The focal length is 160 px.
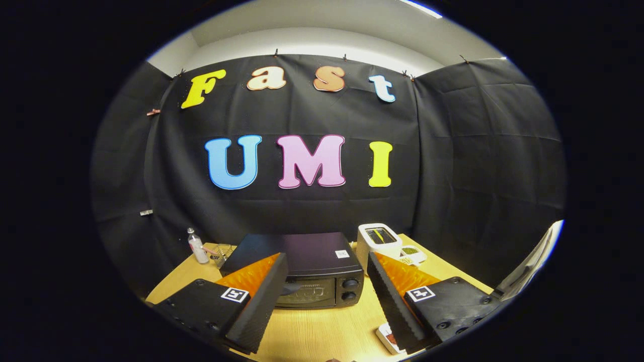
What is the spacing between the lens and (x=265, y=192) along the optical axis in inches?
31.88

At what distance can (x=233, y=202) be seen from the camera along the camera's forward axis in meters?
0.767

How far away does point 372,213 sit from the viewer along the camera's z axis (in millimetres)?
946

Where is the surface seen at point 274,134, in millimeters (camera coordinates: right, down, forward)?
(-274, -318, 795)

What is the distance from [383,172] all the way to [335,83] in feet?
2.370

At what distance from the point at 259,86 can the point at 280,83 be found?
0.421 ft

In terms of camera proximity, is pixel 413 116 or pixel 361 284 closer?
pixel 361 284

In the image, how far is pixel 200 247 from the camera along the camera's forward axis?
47.4 centimetres

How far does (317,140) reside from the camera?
33.36 inches

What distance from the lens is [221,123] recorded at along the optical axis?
2.318 ft

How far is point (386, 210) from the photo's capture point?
38.23 inches

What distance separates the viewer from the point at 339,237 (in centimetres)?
47.3

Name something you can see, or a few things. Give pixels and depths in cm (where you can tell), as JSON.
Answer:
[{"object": "wooden table", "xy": [322, 332]}, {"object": "black box-shaped toaster oven", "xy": [312, 271], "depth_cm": 29.9}]

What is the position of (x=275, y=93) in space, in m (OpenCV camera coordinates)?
(-0.296, -0.618, 0.766)

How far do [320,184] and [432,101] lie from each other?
1086 mm

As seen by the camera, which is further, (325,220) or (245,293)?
(325,220)

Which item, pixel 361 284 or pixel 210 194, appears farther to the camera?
pixel 210 194

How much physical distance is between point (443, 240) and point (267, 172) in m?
1.185
